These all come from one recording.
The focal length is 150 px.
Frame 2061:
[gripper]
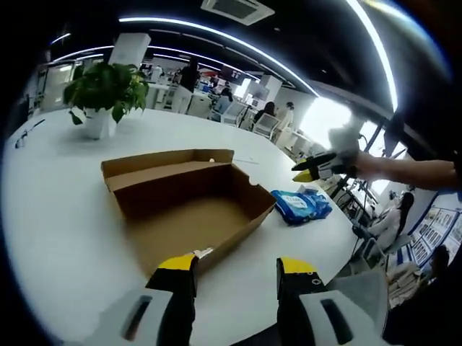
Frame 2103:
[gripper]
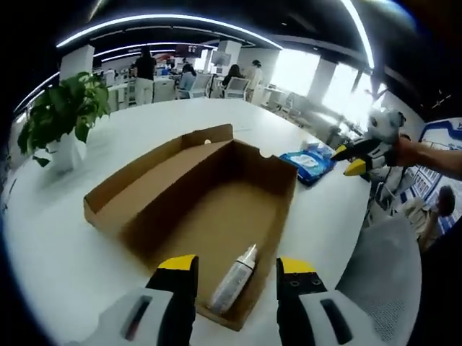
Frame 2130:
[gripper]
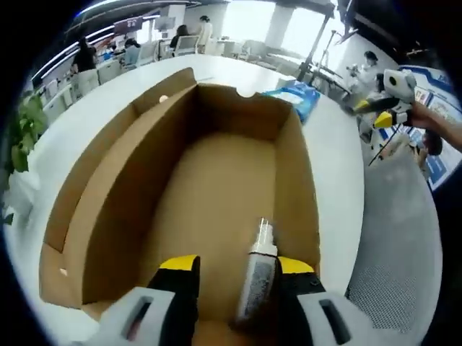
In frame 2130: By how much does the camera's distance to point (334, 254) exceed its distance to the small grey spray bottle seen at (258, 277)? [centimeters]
5.1 cm

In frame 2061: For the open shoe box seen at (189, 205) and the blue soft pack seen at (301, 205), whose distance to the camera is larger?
The blue soft pack

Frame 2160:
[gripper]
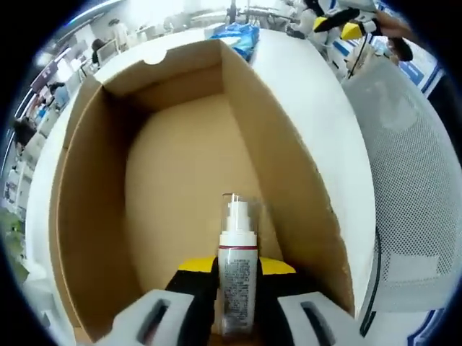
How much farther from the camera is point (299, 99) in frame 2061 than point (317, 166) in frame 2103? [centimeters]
394.8 cm

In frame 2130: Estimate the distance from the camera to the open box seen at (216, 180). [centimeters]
20.3 cm

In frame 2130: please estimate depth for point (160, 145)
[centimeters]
14.8 cm

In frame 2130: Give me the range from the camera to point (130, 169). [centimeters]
10.6 cm

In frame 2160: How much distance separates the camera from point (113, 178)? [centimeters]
12.4 cm

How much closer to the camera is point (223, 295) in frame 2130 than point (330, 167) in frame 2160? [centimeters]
2.3 cm

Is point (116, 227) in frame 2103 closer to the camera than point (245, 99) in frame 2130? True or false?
True

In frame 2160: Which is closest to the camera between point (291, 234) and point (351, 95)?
Point (291, 234)

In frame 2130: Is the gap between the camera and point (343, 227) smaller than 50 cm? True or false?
True

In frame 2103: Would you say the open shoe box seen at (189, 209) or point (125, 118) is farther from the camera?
Point (125, 118)

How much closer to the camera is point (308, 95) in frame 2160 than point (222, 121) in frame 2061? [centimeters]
234.4 cm

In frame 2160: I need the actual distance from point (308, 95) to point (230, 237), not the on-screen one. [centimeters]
24.0 cm

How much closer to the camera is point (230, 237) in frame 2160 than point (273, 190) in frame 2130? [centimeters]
10.2 cm

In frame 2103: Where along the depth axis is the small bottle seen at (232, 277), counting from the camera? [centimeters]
17.0 cm

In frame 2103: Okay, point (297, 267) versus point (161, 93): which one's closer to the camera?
Point (297, 267)

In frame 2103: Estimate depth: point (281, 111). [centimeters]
362.3 cm

